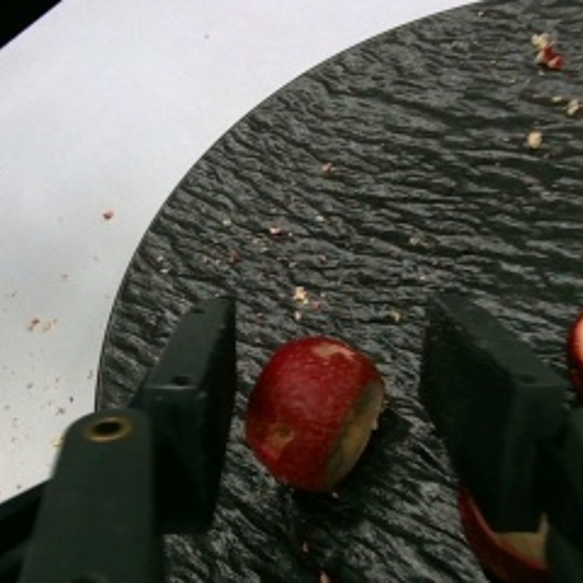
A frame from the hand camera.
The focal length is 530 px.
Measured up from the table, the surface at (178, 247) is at 0.8 in.
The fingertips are 1.4 in off the table.
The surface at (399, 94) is 0.6 in above the table.
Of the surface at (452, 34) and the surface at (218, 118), the surface at (218, 118) is lower.
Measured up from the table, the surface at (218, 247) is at 0.6 in.
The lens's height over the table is 5.0 in.
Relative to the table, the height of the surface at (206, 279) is 0.6 in.
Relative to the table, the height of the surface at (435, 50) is 0.8 in.
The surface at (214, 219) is 0.7 in above the table.
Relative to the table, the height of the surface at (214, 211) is 0.7 in.
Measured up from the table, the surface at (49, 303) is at 0.0 in.
